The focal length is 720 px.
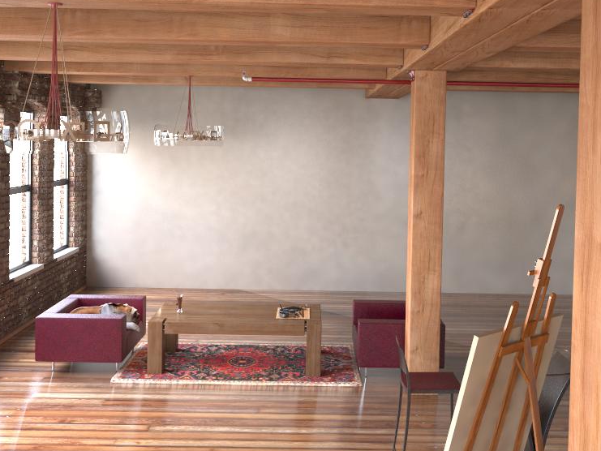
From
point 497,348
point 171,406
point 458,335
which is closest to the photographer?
point 497,348

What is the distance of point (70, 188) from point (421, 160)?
639 centimetres

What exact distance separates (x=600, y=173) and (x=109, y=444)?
464 cm

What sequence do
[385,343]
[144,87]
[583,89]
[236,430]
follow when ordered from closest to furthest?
1. [583,89]
2. [236,430]
3. [385,343]
4. [144,87]

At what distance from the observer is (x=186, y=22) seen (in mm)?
5142

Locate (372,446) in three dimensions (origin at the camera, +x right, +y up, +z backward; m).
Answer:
(0.57, -1.73, -5.83)

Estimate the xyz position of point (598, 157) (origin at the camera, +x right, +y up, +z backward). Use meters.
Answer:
(1.01, 0.23, -2.41)

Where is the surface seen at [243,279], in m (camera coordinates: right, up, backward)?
(-0.90, -0.85, -11.61)

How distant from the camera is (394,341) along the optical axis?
7256 mm

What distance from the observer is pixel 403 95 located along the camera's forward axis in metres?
10.3

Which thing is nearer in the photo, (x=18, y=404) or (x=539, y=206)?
(x=18, y=404)

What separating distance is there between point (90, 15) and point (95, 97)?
612cm

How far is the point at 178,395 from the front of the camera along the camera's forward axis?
6896 millimetres

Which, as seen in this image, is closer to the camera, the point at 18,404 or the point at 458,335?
the point at 18,404

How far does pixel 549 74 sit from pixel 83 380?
5.98 metres

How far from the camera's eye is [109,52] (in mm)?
6615

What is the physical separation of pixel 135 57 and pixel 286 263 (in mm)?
5568

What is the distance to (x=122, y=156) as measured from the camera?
11400 mm

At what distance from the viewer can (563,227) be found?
37.6 feet

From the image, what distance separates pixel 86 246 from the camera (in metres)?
11.6

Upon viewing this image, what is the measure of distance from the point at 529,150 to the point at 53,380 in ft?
25.5

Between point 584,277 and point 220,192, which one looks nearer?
point 584,277

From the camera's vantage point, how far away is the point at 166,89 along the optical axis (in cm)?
1127
